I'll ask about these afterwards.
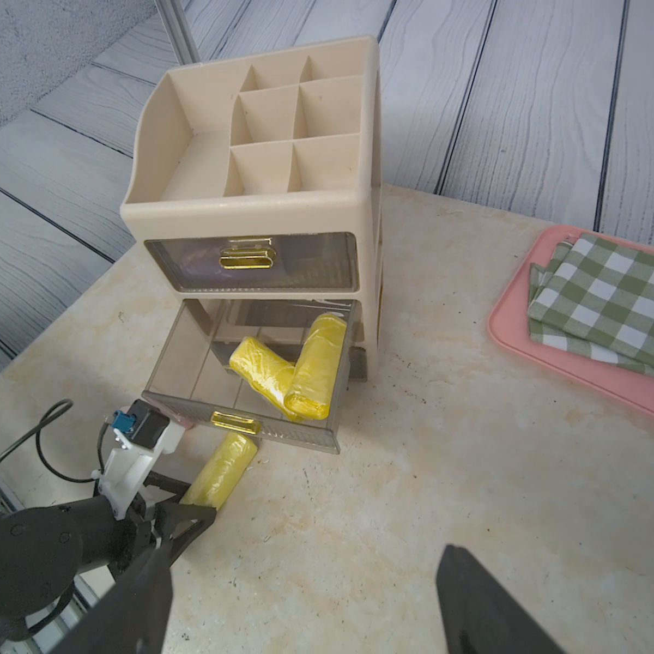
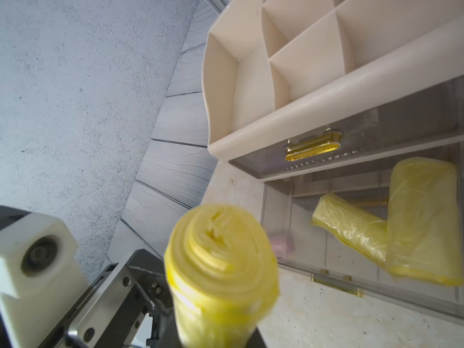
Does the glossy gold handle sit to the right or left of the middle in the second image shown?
Right

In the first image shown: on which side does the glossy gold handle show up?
Left

